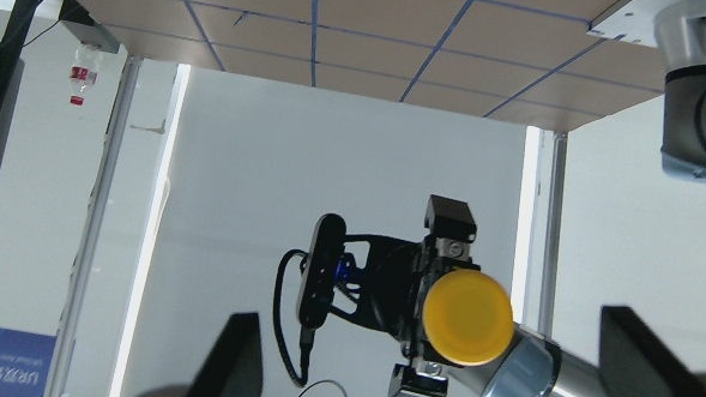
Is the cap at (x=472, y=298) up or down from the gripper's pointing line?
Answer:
down
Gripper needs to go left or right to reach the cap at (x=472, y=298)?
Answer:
right
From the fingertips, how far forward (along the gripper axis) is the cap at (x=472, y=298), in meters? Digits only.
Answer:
0.081
